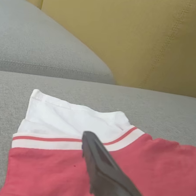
Less than 12 centimeters from the camera: is that where the white sleeve at (x=64, y=119) is? Answer: no
Checking: how far is the point at (x=30, y=25) from my camera right now? Answer: 75.1 centimeters
From the camera's point of view, which is nearer: the point at (x=67, y=90) or the point at (x=88, y=115)? Answer: the point at (x=88, y=115)
What's the depth of the point at (x=67, y=6) in this frame? Answer: 116.2 centimeters
ok so the point at (x=23, y=146) and the point at (x=88, y=75), which one is further away from the camera in this shot Answer: the point at (x=88, y=75)
In this picture, how far from the camera is the point at (x=121, y=129)? Answer: 28.6 centimeters
